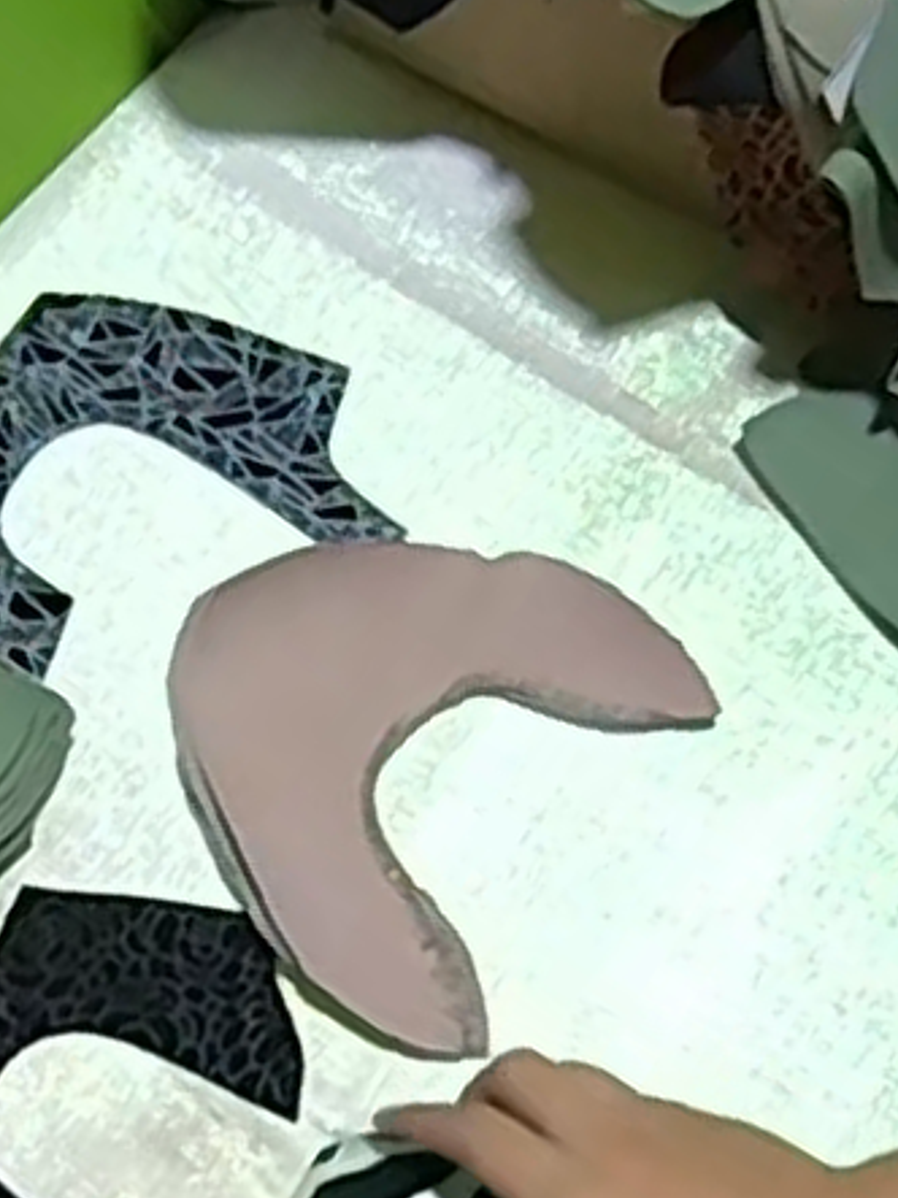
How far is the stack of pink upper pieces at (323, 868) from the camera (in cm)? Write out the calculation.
Endpoints: (596, 577), (308, 993)
Physical span ≈ 17.2 cm
Span in pixels = sqrt((596 - 308)^2 + (993 - 577)^2) = 506 px
Focal length ≈ 1730 px
Distance from the camera = focal length * physical span / span in pixels = 1730 * 17.2 / 506 = 58.8 cm
